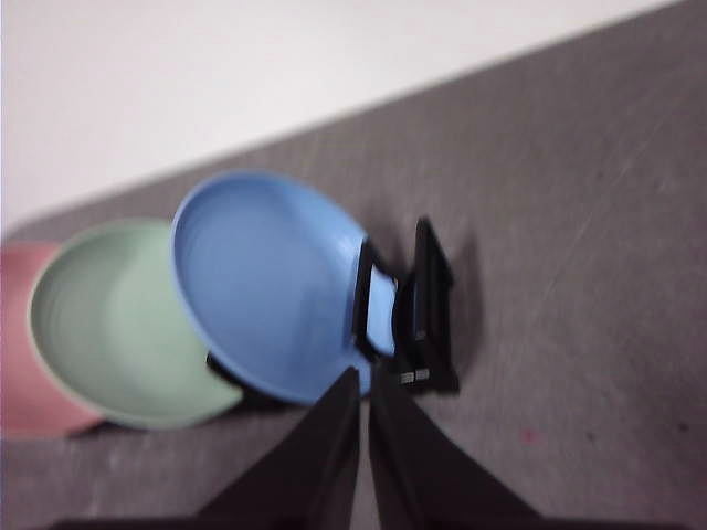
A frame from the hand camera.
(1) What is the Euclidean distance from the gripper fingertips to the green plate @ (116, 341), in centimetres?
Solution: 36.5
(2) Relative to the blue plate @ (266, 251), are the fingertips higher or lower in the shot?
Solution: lower
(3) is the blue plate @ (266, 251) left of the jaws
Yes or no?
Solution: yes
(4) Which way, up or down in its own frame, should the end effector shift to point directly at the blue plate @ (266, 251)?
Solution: down
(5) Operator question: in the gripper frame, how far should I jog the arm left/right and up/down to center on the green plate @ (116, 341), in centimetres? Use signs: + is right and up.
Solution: [-20.7, -14.2]
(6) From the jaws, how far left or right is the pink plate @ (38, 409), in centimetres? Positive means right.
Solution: -29.2
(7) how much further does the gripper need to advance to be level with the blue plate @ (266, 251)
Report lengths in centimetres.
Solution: 27.7
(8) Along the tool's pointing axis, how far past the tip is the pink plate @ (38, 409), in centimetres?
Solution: 26.8
